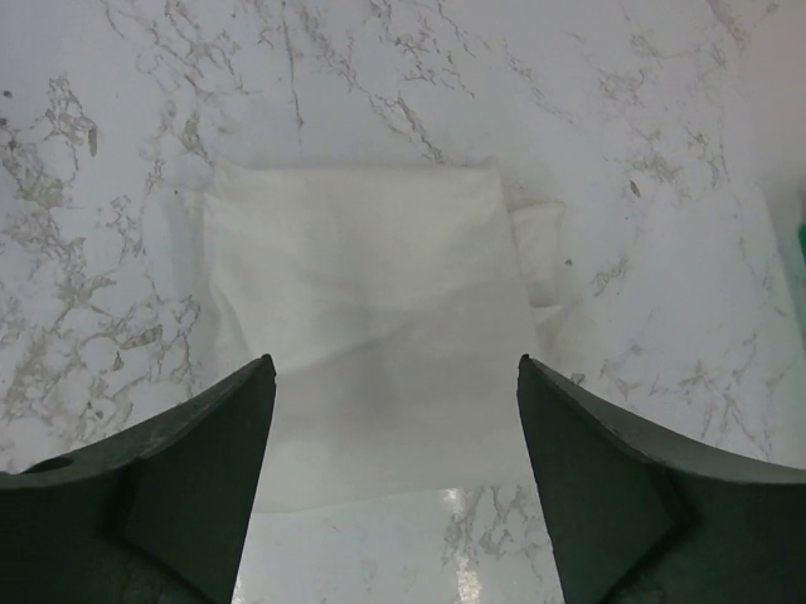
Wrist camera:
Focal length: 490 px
width of the cloth in scene: 18.8 centimetres
the cloth camera range: 30.5 centimetres
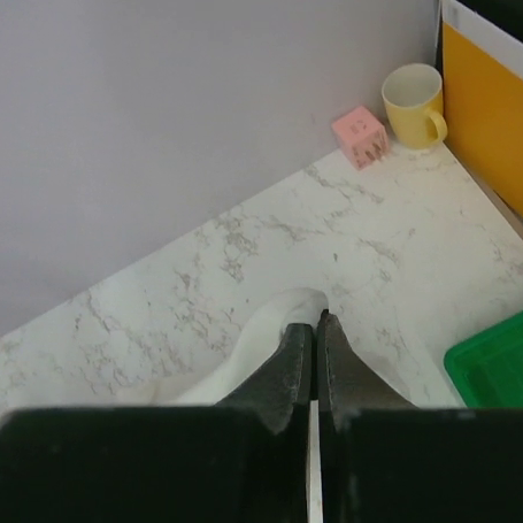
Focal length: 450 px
width of the yellow cup in scene: 7.4 centimetres
the yellow cup camera range: 63.3 centimetres
